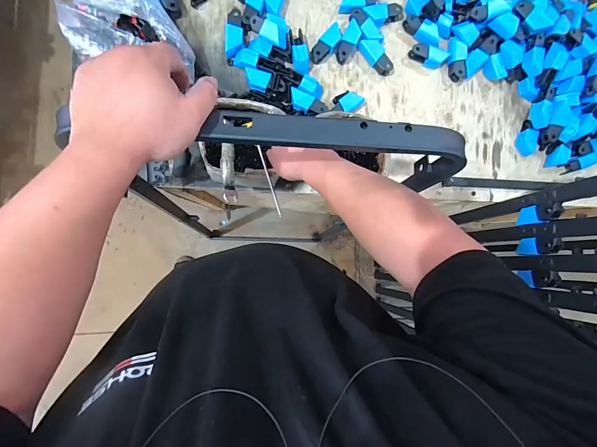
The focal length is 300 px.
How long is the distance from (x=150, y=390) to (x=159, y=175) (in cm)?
49.1

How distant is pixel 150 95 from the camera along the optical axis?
0.859 ft

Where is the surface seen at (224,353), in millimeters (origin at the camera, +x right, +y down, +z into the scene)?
(-56, 98, 227)

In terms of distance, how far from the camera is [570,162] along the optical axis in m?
0.696

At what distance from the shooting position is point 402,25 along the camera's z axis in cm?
68.2

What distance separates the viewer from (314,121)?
1.115ft

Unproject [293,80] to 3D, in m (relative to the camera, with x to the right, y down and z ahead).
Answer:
(-0.010, -0.289, 0.624)

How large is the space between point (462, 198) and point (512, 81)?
292mm

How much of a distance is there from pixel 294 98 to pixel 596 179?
53.8 cm

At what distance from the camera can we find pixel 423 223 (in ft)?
1.094

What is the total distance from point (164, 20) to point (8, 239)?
19.47 inches

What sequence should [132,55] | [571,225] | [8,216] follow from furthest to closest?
[571,225] > [132,55] > [8,216]

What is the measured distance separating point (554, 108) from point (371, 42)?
16.79 inches

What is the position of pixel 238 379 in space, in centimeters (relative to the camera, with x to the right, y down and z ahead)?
(-4.1, 10.7, 20.7)

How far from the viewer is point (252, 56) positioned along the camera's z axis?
0.610 m

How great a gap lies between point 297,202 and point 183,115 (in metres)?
0.848

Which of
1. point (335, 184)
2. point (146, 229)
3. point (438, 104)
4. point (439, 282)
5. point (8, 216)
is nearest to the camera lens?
point (8, 216)

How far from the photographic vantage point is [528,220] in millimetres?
593

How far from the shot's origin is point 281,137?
34.4 centimetres

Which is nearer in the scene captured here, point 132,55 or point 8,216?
point 8,216

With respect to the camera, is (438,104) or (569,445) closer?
(569,445)

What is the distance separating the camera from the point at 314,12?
66.4 centimetres
